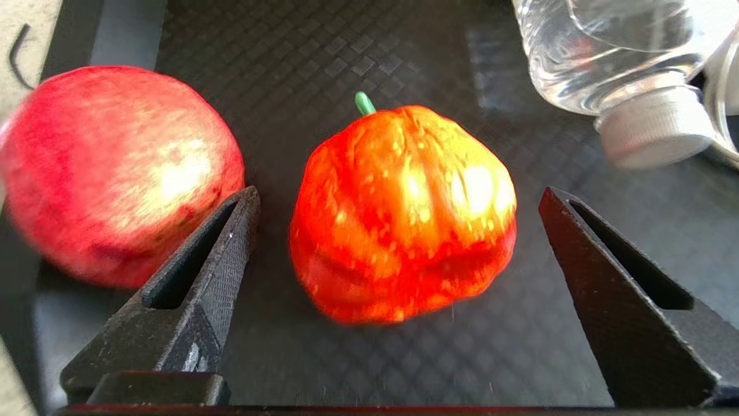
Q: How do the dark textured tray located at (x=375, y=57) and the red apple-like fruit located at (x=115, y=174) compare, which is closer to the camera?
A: the red apple-like fruit
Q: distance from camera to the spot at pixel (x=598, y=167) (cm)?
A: 17.2 cm
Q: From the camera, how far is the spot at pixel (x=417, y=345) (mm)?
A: 154 mm
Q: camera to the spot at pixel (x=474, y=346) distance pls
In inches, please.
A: 6.0 in
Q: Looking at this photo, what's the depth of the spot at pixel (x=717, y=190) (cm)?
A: 16.4 cm
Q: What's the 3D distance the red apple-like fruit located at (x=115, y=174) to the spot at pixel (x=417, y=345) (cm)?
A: 12.4 cm
